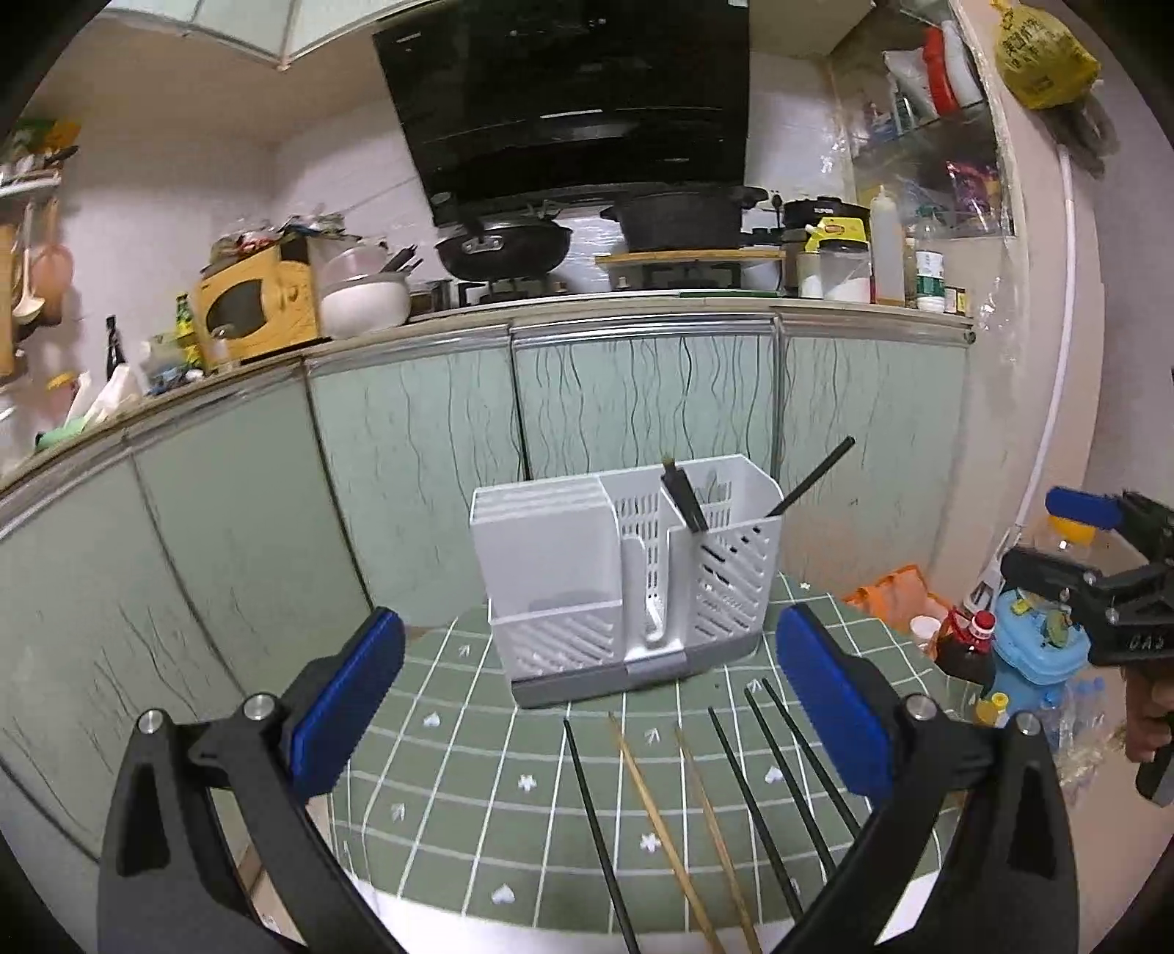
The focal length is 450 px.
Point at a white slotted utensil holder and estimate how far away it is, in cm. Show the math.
Location: (624, 573)
Endpoints: (486, 602), (779, 552)
Apparent size = sqrt((779 - 486)**2 + (602 - 552)**2) = 297 px
Physical size ~ 24.2 cm
Depth = focal length * physical size / apparent size = 450 * 24.2 / 297 = 36.7 cm
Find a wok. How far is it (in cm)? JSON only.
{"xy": [507, 245], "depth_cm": 82.7}
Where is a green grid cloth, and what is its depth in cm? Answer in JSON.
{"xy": [456, 778], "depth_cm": 29.9}
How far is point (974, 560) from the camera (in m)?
0.66
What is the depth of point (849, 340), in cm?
65.2
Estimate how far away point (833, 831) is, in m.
0.22
